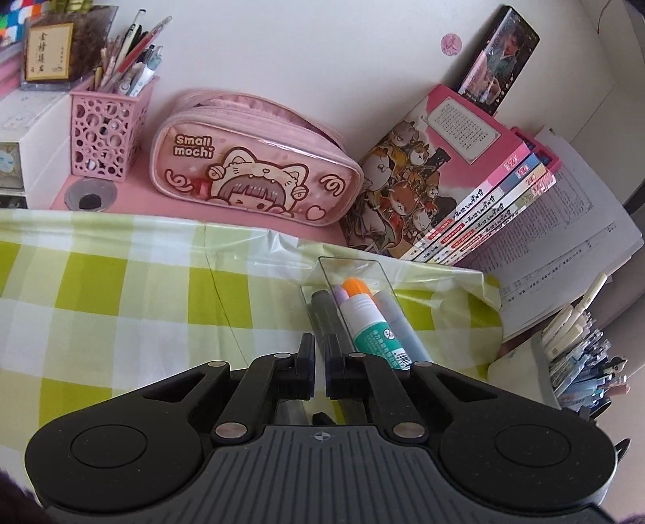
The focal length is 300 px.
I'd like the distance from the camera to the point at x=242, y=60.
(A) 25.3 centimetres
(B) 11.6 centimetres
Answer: A
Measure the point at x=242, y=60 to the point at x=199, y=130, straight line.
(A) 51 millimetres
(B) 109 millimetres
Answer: B
